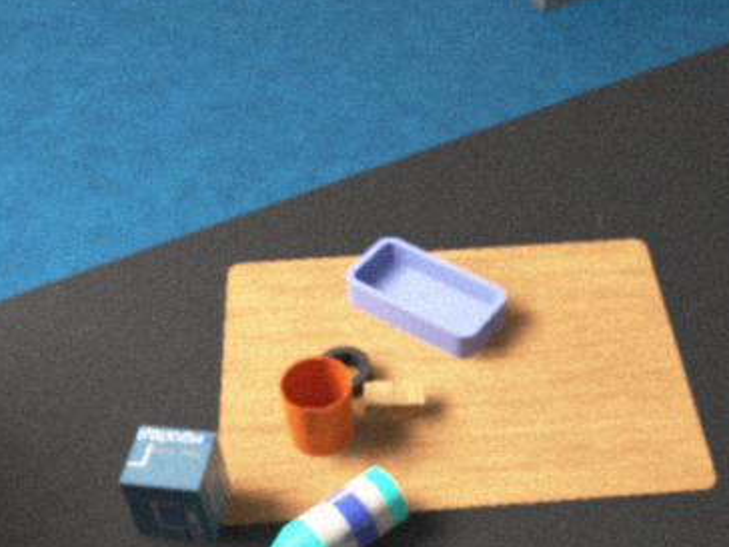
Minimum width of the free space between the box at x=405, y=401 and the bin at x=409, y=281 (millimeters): 54 mm
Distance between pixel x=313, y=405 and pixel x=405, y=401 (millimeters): 85 mm
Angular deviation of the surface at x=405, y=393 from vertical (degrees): 88°
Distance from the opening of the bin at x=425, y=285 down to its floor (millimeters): 24 mm
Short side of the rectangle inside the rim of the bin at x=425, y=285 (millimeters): 62 mm
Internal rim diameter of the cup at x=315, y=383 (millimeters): 57 mm
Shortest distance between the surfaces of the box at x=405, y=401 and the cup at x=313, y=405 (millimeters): 11 mm
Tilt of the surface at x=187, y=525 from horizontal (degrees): 90°
